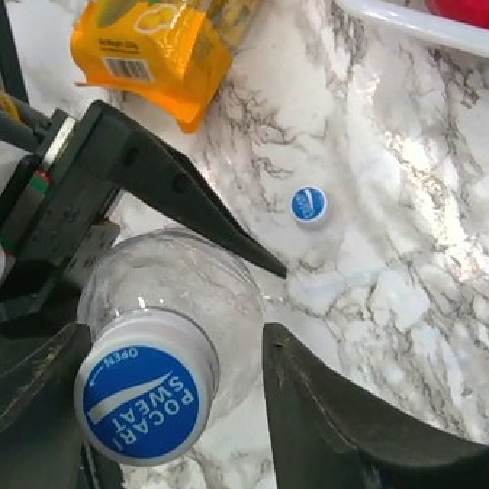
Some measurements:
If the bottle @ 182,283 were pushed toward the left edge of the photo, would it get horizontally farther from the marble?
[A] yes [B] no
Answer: A
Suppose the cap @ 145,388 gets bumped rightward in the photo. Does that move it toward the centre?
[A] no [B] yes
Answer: B
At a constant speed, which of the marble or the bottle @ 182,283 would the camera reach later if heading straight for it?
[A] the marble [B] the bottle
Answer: A
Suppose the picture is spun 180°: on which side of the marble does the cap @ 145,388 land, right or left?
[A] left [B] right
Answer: B
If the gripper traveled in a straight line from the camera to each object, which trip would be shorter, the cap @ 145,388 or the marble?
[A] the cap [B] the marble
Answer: A
